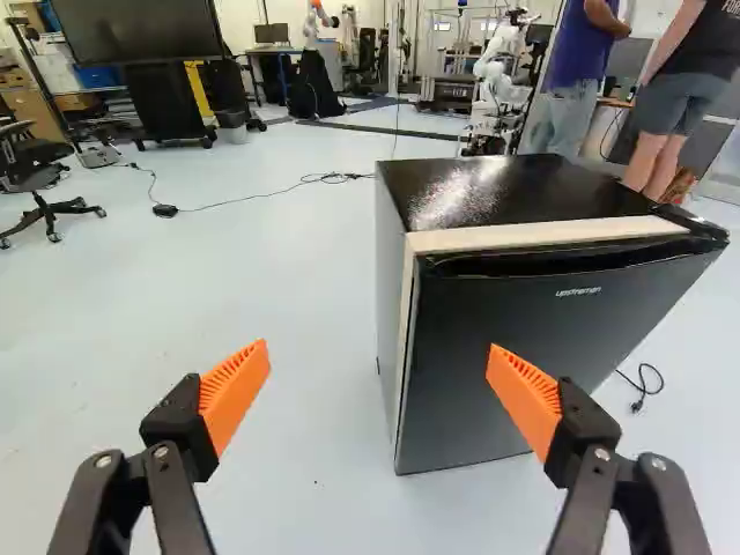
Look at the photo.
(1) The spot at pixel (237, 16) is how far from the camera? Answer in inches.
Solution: 198.5 in
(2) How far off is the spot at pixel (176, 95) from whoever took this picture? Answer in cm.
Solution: 322.2 cm
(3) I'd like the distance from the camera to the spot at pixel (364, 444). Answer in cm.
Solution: 92.5 cm
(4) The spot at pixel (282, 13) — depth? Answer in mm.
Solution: 5410 mm
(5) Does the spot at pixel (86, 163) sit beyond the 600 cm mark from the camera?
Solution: No
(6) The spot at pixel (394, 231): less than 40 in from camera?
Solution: Yes
